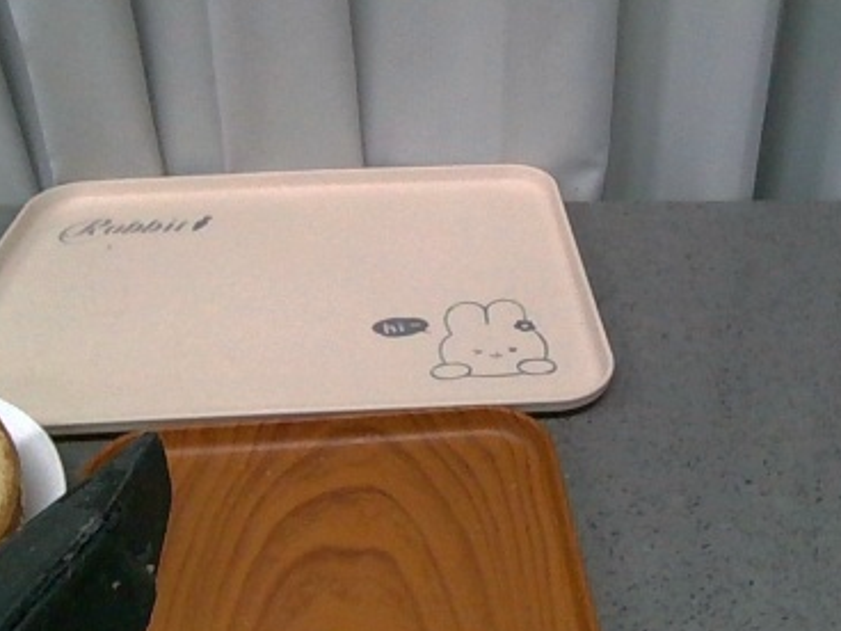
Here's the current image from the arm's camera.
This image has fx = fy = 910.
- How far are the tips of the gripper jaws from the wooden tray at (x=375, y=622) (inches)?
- Something like 11.5 in.
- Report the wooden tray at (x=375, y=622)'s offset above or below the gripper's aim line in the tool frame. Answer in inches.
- Move the gripper 9.4 in down.
